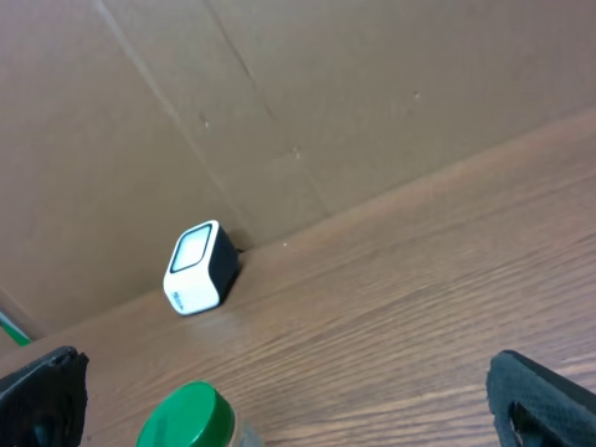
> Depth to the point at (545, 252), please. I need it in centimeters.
35.3 cm
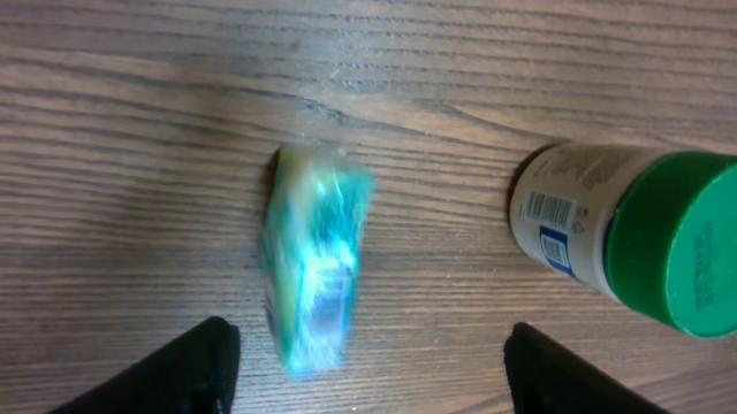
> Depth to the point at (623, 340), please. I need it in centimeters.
24.6 cm
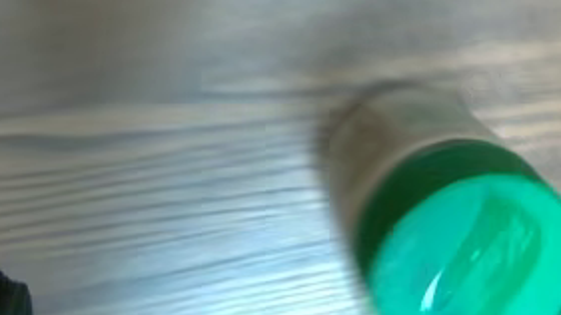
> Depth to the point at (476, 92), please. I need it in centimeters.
25.9 cm
